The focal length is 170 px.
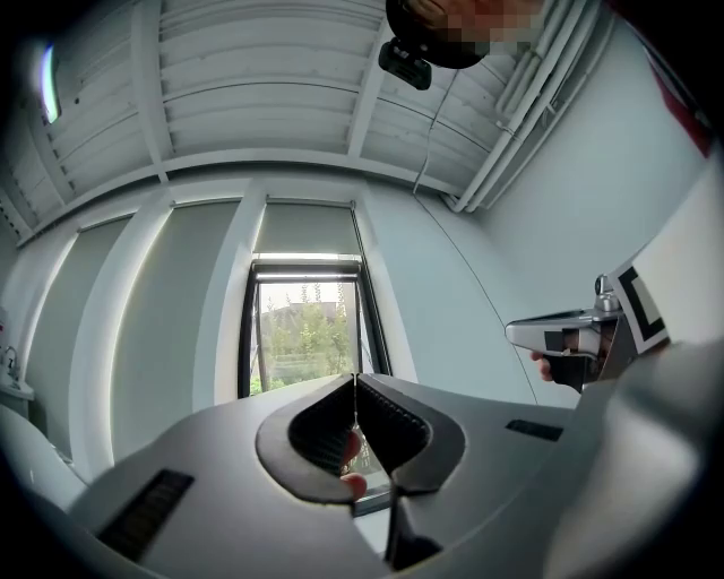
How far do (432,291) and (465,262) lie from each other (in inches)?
20.75

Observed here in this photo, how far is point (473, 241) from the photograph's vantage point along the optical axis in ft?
4.700

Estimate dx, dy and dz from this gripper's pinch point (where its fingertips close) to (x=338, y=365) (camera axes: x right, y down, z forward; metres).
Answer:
(-0.160, 0.482, 1.033)

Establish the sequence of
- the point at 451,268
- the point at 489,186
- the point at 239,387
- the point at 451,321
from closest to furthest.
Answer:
the point at 239,387
the point at 451,321
the point at 451,268
the point at 489,186

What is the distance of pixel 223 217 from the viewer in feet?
3.348

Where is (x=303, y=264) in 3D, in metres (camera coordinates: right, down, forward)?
(-0.361, -0.167, 1.055)

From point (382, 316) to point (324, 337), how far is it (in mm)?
456

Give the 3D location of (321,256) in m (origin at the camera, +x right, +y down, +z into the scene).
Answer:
(-0.258, -0.227, 1.116)

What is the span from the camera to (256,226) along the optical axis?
1.019 m

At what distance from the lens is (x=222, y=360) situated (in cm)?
51.5

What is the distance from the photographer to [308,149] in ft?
3.528

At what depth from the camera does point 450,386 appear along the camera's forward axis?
2.125 ft

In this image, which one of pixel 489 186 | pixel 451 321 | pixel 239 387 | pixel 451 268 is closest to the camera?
pixel 239 387

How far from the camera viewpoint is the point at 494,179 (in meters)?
1.272

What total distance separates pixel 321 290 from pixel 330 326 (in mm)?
260

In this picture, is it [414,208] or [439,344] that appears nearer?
[439,344]

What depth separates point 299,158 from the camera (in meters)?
1.104

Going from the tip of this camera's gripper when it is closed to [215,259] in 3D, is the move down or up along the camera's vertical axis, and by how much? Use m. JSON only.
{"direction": "up", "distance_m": 0.241}

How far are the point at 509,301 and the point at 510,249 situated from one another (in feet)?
2.351

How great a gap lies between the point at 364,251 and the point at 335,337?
2.115 feet

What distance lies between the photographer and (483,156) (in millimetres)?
1364

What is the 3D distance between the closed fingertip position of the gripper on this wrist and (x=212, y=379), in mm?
653

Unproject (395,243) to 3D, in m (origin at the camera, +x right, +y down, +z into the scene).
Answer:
(0.218, -0.290, 1.035)

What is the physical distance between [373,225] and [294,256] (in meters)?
0.551

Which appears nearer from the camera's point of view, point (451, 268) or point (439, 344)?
point (439, 344)

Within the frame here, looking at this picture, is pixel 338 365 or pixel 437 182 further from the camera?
pixel 437 182

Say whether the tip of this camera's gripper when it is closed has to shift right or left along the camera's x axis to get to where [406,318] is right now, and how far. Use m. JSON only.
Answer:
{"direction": "right", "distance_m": 0.206}
